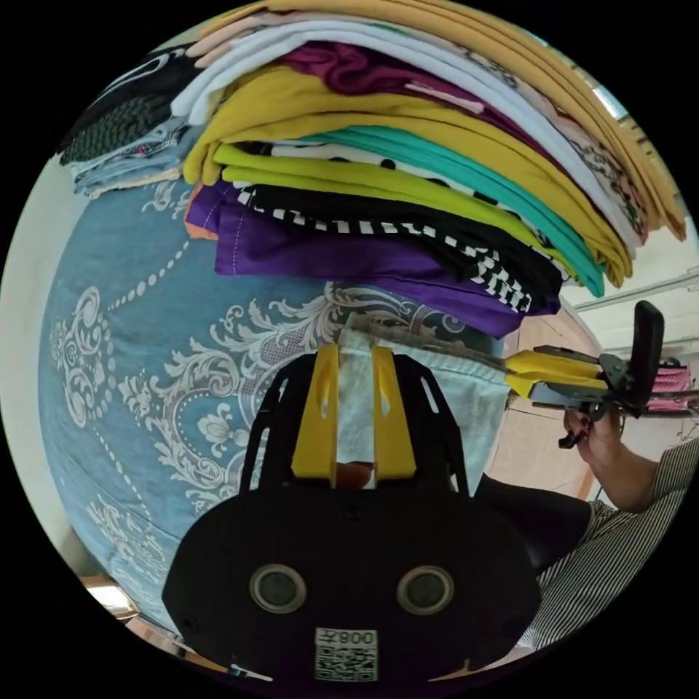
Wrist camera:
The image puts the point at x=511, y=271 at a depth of 234 mm.
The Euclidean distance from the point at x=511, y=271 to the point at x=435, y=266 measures 121 mm.
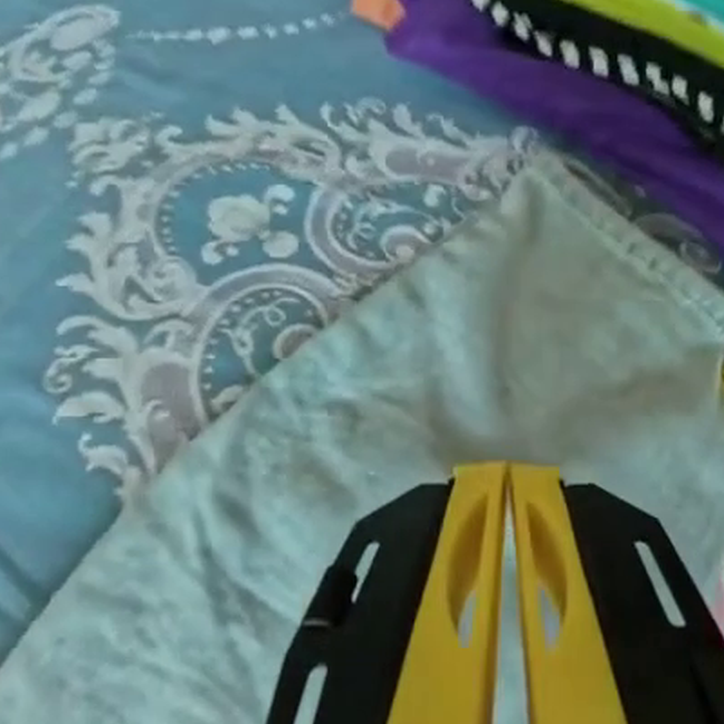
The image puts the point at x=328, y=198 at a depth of 476 mm.
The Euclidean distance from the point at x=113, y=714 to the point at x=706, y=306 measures 606 mm.
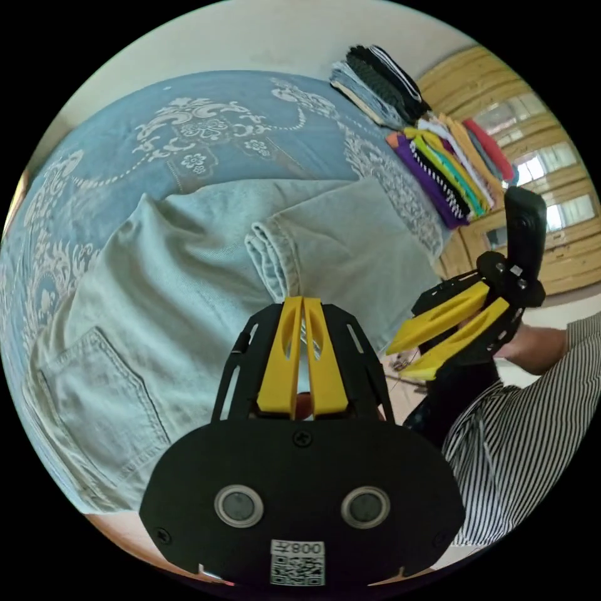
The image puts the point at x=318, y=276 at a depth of 325 mm.
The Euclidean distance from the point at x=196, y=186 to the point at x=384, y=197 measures 511 mm.
